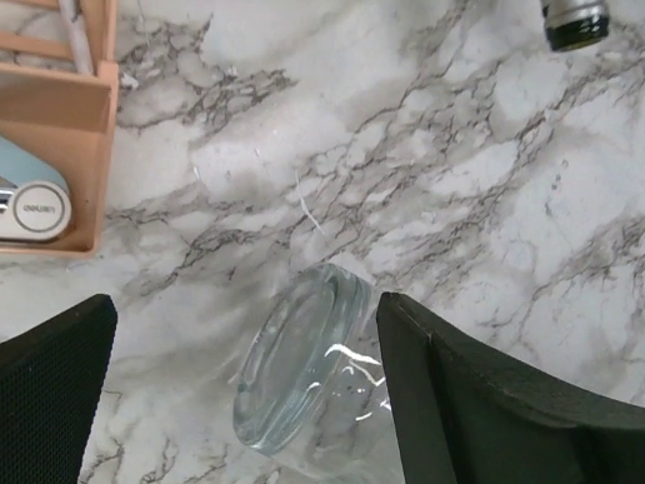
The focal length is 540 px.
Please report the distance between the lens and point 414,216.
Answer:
13.4 inches
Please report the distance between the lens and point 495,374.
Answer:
3.6 inches
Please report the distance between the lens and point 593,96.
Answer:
16.0 inches
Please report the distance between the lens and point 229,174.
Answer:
11.4 inches
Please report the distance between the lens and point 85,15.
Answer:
9.8 inches
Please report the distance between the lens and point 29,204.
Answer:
8.6 inches
